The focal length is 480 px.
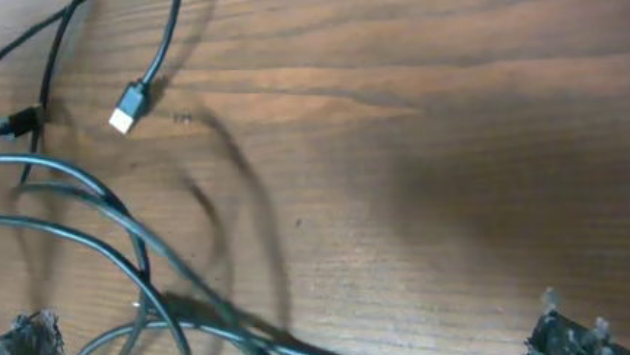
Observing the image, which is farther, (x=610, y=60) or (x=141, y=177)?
(x=141, y=177)

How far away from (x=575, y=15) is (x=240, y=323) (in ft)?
0.636

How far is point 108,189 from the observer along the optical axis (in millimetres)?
245

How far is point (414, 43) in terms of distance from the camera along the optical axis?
0.734 ft

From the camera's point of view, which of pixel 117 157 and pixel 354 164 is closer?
pixel 354 164

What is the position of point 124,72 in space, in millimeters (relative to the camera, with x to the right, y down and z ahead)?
(-120, -66, 292)

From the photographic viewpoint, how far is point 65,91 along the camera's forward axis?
1.018 ft

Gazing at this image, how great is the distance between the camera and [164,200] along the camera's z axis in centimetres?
25.3

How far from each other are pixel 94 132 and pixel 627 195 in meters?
0.277

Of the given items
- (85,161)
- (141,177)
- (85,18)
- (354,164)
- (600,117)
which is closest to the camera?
(600,117)

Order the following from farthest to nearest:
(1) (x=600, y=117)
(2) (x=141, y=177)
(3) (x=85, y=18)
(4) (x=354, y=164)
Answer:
(3) (x=85, y=18), (2) (x=141, y=177), (4) (x=354, y=164), (1) (x=600, y=117)

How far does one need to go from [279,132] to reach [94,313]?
0.143m

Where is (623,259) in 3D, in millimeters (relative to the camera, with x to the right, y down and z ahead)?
(107, 29, 171)

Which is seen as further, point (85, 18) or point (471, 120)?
point (85, 18)

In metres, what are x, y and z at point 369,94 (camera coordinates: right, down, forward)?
(0.025, -0.039, 0.225)

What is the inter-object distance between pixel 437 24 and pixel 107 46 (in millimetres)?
211

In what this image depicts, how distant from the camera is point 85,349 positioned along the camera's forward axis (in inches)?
9.53

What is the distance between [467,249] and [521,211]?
0.025m

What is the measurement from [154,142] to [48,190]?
86 millimetres

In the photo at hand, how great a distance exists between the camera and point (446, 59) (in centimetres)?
21.6

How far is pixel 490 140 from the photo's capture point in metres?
0.199

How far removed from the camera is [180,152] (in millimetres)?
258

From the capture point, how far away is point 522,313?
0.177m
